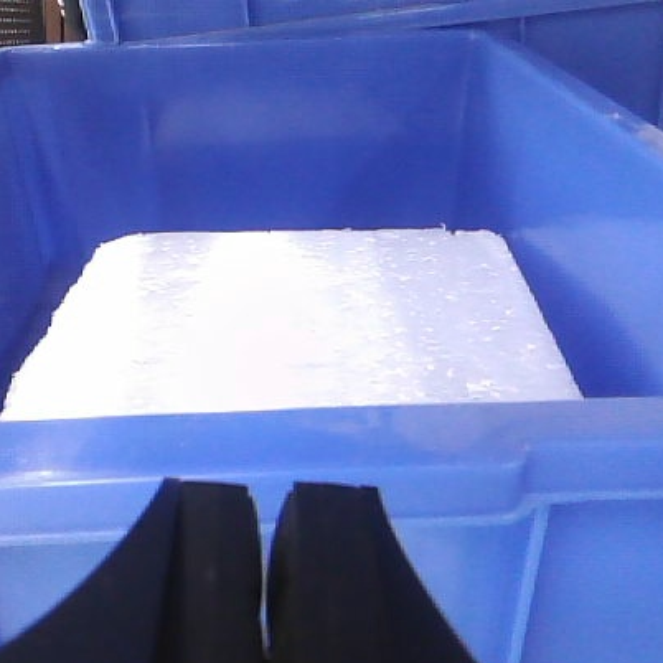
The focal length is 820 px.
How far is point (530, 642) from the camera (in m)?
0.211
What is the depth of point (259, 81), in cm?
57.8
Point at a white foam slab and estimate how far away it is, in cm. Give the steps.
Location: (296, 322)
Edge pixels: (48, 328), (539, 310)
Span in the image = √((539 - 48)² + (328 - 310)²) = 491 px
Physical span ≈ 24.0 cm
Distance = focal length × physical span / span in the image = 820 × 24.0 / 491 = 40.1 cm
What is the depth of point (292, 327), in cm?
39.5
